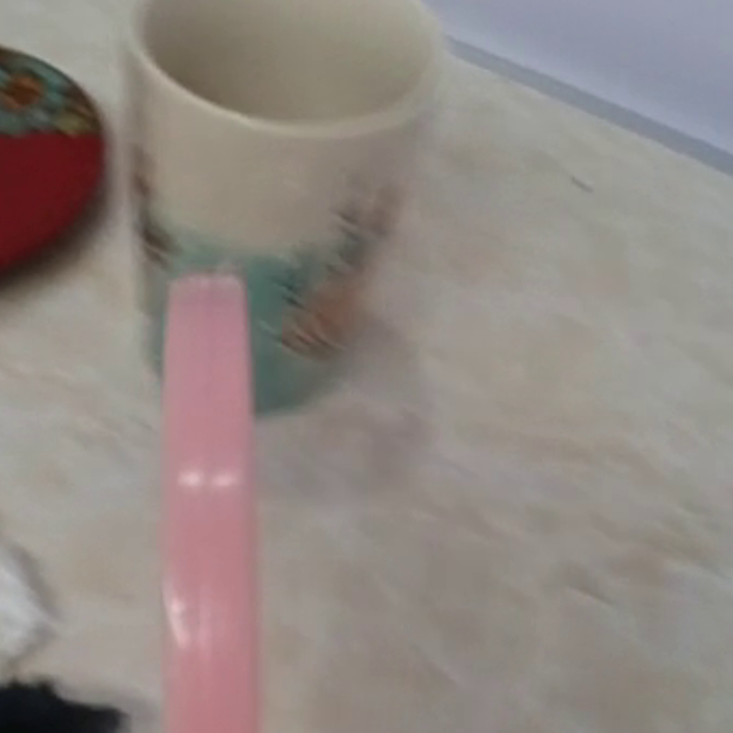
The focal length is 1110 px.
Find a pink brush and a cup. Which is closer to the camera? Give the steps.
Pink brush: pixel (209, 491), depth ≈ 11.3 cm
Cup: pixel (283, 83), depth ≈ 35.5 cm
Comparison: 11.3 < 35.5
Answer: pink brush
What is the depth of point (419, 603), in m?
0.359
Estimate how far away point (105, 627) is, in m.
0.347
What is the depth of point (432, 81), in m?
0.293
